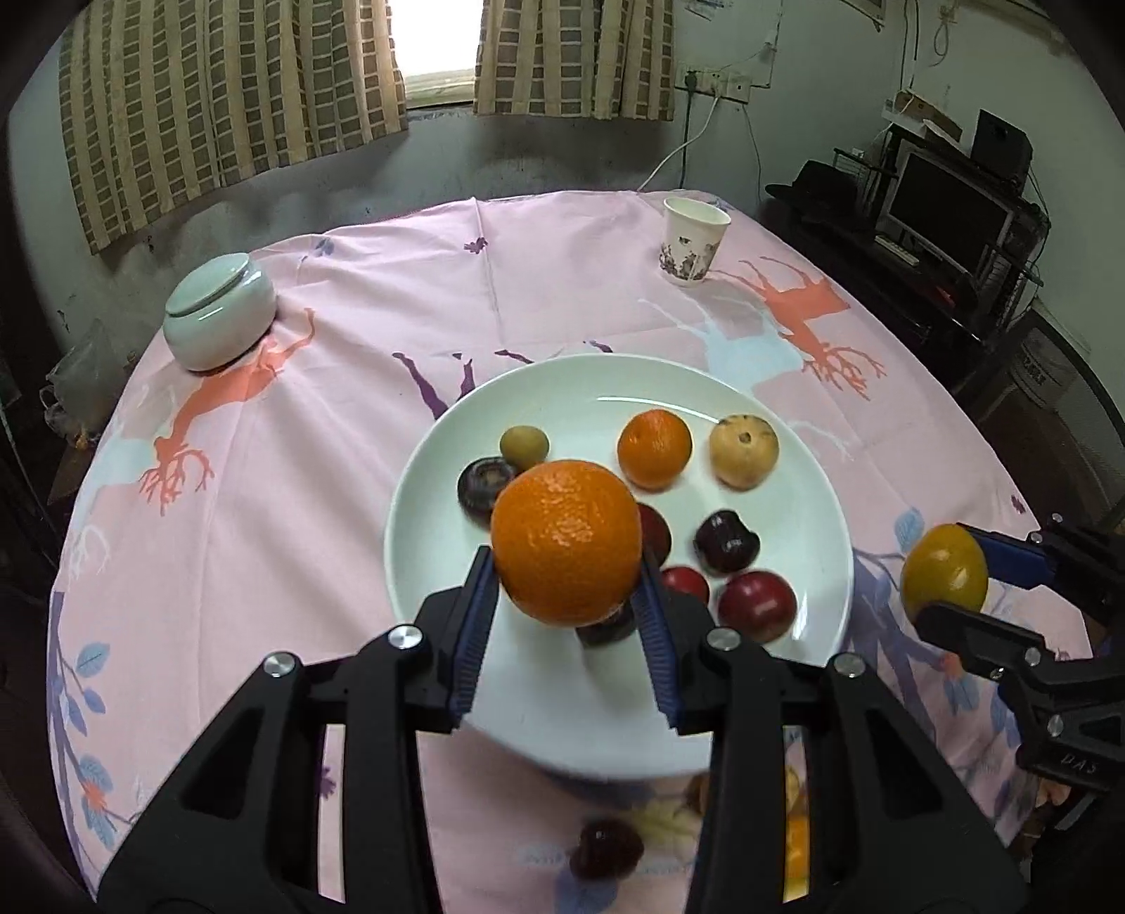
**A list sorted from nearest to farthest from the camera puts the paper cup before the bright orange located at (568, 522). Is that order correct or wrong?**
wrong

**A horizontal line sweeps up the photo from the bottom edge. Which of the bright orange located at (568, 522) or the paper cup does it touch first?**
the bright orange

